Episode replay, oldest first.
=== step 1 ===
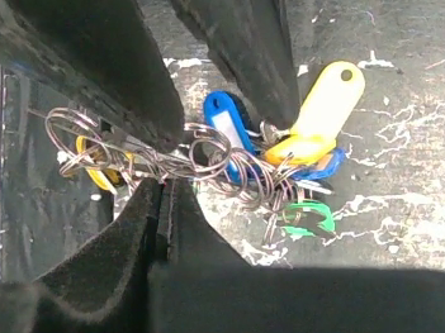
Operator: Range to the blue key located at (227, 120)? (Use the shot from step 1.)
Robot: 26.9 cm
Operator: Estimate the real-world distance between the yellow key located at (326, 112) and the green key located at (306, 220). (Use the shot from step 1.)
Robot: 5.5 cm
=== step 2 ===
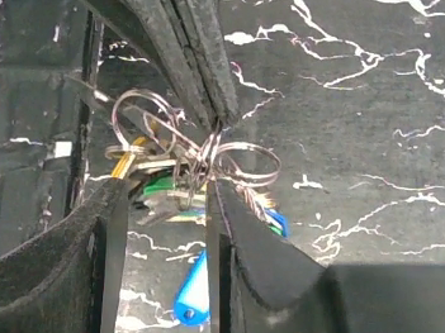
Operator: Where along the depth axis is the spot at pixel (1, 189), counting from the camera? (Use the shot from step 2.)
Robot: 32.6 cm
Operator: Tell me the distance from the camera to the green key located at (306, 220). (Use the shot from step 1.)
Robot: 28.2 cm
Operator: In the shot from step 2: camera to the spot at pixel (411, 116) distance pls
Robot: 33.5 cm
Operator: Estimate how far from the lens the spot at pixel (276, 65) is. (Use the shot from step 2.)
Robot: 34.3 cm
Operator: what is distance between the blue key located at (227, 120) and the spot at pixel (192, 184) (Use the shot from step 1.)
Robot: 4.1 cm
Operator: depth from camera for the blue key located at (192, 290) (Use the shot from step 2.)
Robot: 30.7 cm
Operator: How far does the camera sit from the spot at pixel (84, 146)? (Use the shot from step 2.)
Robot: 33.2 cm
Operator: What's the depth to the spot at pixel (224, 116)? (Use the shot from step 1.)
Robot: 26.9 cm
